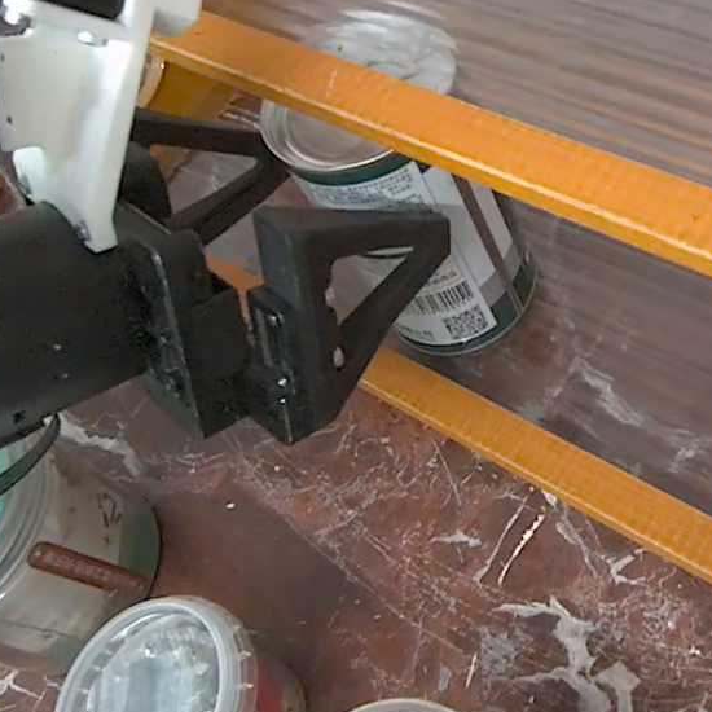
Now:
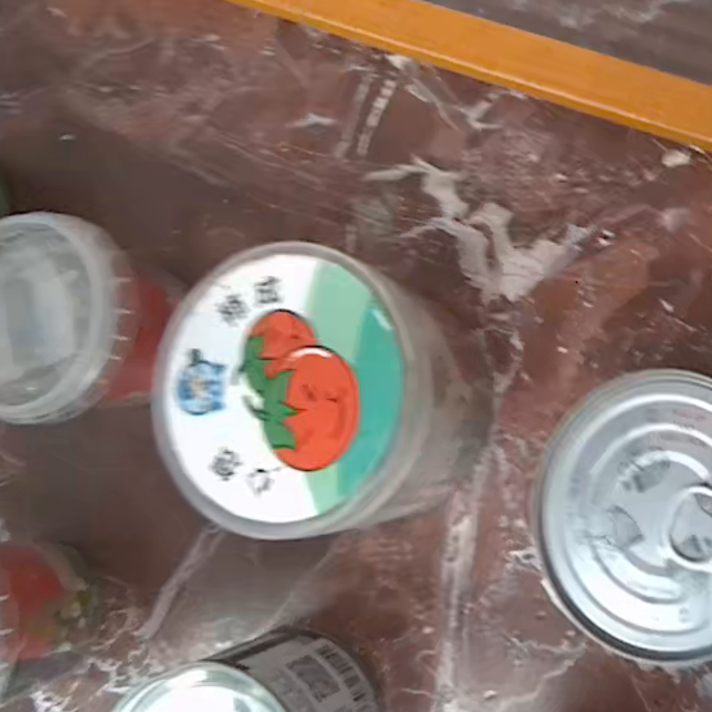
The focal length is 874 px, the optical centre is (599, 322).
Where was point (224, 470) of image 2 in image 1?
out of view
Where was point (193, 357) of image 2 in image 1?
out of view
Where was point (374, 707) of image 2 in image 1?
out of view
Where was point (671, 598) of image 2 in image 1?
out of view
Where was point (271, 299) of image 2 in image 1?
out of view
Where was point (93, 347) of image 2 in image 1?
out of view
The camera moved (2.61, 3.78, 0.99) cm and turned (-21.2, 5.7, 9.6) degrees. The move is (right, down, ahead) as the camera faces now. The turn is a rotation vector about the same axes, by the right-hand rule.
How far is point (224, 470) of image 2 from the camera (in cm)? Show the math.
Same point in image 1: out of view, so can't triangulate
Estimated depth ≈ 26.1 cm
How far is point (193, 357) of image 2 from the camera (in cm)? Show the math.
Same point in image 1: out of view, so can't triangulate
Estimated depth ≈ 26.7 cm
